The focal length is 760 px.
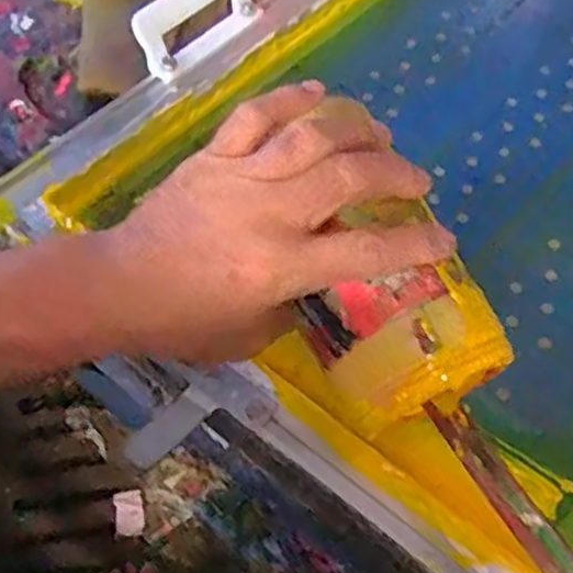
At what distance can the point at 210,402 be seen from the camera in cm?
48.3

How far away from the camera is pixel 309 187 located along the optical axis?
0.355 m

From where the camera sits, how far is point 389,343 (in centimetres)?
35.8

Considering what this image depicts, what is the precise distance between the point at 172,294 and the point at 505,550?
246 millimetres

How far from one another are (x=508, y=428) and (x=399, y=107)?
0.314 m

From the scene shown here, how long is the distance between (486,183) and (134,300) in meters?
0.382

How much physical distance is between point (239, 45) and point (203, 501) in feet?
3.348

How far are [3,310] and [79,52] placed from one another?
1.516ft

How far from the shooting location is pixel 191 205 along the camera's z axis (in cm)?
36.5

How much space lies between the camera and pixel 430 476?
45.8cm

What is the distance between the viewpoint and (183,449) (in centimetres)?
151.8

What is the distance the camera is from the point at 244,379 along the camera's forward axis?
49.1 cm

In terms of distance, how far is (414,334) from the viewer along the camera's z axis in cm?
35.5

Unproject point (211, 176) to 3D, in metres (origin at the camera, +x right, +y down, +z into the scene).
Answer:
(-0.035, -0.051, 0.372)

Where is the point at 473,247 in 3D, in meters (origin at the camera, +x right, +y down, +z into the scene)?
(0.149, -0.029, 0.597)

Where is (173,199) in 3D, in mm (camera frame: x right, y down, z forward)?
(-53, -40, 372)

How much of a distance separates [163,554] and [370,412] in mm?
1214

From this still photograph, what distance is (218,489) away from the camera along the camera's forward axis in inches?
58.33
